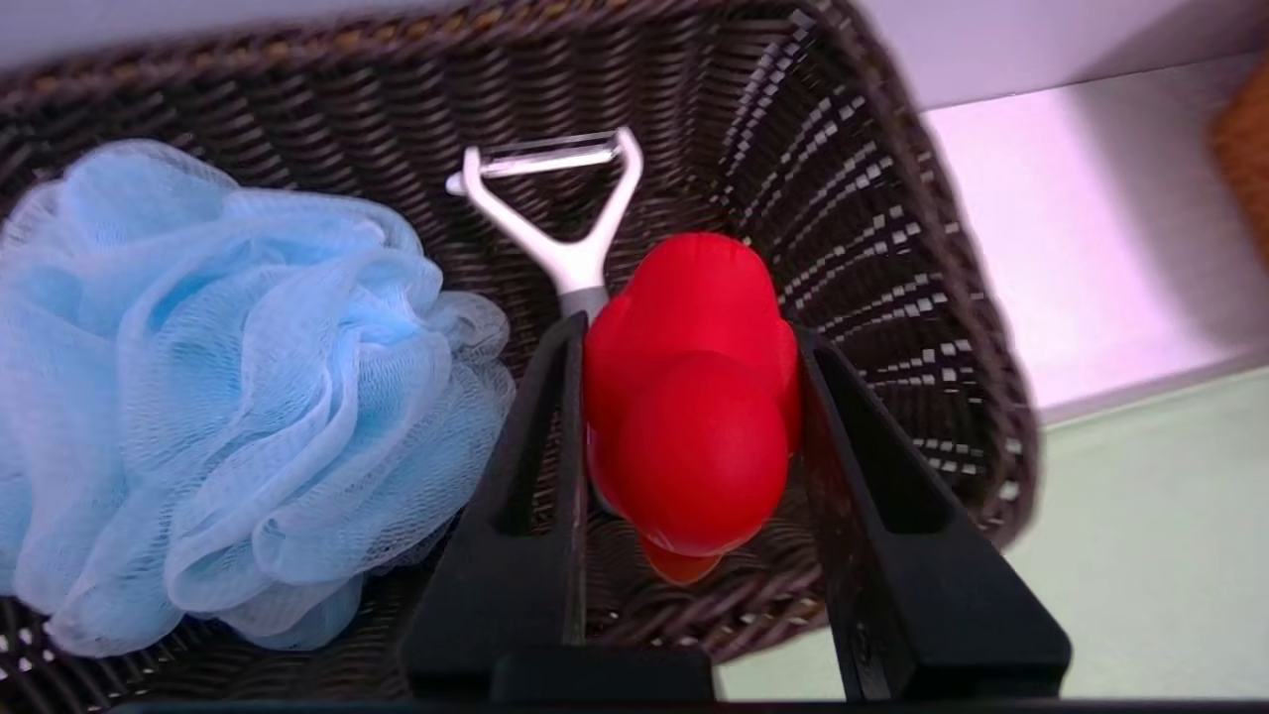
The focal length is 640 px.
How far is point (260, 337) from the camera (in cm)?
14.5
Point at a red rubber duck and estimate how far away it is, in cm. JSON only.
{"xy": [694, 408], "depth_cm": 9.1}
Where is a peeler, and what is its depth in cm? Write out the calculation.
Pixel: (570, 261)
Endpoints: (447, 181), (618, 227)
Span in the image = √((618 − 447)² + (227 − 181)²) = 177 px
Actual span ≈ 6.3 cm
Distance from the camera = focal length × actual span / span in the image = 640 × 6.3 / 177 = 22.8 cm
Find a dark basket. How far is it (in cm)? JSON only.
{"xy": [341, 107], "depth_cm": 20.3}
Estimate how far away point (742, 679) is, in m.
0.246
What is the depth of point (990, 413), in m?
0.179
